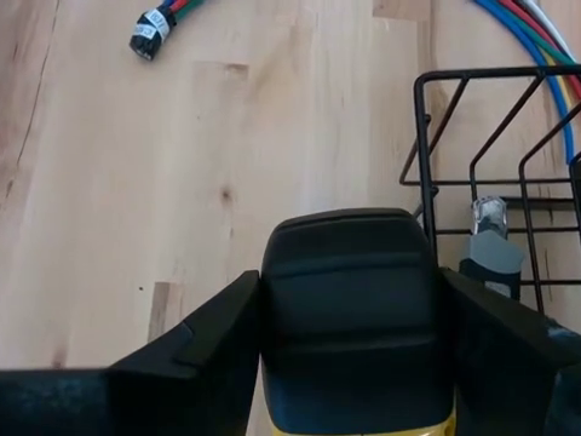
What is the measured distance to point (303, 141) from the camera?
0.27 metres

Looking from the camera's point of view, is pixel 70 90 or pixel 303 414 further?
pixel 70 90

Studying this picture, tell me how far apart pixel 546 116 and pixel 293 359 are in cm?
28.3

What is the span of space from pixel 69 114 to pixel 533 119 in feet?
1.07

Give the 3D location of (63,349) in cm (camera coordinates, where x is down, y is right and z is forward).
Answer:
(7.9, -13.6, 24.3)

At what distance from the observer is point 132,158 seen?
27.1cm

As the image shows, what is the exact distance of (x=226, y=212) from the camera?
0.26 meters

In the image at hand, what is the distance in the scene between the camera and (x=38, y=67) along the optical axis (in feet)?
0.94

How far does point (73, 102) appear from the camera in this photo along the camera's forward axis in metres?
0.28

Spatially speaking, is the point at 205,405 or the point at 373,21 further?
the point at 373,21

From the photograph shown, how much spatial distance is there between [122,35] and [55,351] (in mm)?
220

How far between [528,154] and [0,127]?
0.36 meters

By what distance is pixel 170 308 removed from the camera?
24.7 centimetres

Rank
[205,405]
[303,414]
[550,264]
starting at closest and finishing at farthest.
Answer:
[205,405] < [303,414] < [550,264]

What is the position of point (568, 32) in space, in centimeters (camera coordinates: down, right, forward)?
(-14.4, 21.5, 28.9)

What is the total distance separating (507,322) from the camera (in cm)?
7.2

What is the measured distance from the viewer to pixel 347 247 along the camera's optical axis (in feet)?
0.30

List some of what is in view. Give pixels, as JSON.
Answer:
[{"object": "basket", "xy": [494, 144]}]
